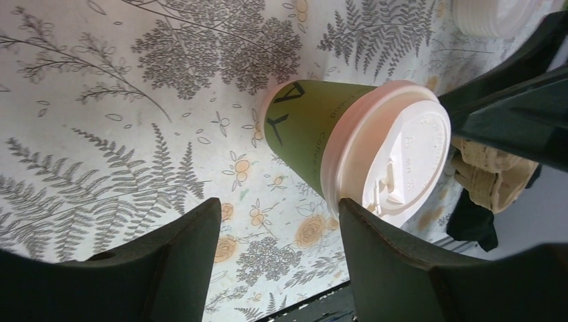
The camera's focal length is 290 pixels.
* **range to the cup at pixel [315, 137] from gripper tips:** 1.6 inches.
